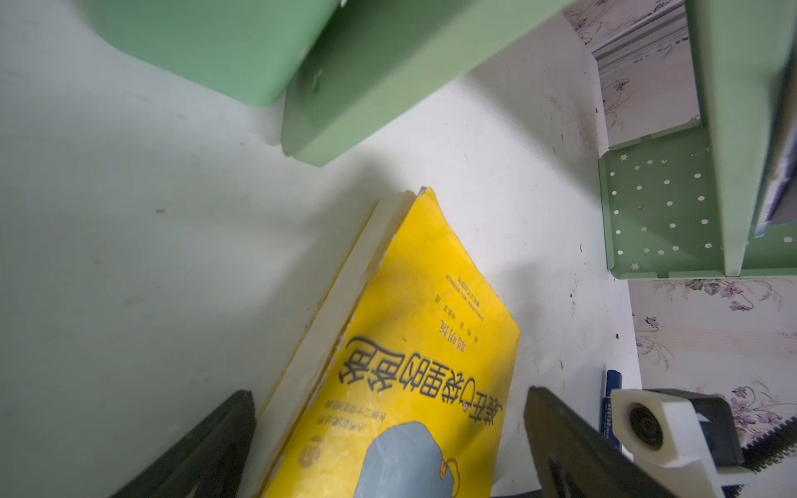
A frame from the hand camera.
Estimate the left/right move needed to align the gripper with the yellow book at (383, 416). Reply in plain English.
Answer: With respect to the gripper tips, the lateral displacement of the yellow book at (383, 416) is 0.003 metres to the left.
